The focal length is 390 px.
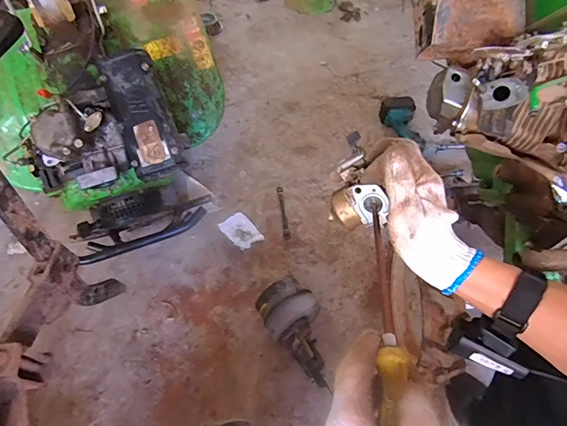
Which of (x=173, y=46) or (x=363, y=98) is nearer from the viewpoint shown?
(x=173, y=46)

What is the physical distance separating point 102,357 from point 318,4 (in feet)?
6.488

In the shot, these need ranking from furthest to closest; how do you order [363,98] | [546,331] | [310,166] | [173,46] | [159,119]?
[363,98] → [310,166] → [173,46] → [159,119] → [546,331]

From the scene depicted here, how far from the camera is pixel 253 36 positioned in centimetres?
191.0

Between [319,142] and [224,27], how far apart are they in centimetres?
100.6

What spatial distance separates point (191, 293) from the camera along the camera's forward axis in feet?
3.311

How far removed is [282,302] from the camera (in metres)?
0.854

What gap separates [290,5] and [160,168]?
1684 millimetres

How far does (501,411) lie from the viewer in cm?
51.8

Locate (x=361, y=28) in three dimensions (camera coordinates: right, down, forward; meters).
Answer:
(0.393, -0.930, 1.976)

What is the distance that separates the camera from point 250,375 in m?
0.873

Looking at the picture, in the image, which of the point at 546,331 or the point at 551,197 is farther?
the point at 551,197

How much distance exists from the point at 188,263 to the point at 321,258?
0.361m

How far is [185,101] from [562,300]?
98.3 centimetres

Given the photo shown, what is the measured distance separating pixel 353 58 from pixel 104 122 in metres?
1.316

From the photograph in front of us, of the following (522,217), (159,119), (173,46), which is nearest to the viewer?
(522,217)

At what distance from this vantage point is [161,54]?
3.469 ft

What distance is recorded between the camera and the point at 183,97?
42.66 inches

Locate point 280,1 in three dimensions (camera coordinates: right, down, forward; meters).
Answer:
(-0.019, -1.141, 2.117)

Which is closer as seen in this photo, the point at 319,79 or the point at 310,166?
the point at 310,166

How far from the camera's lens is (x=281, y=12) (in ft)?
6.685

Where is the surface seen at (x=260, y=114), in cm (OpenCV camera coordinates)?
(-8.7, -37.4, 149.2)

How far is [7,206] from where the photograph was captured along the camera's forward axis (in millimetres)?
537
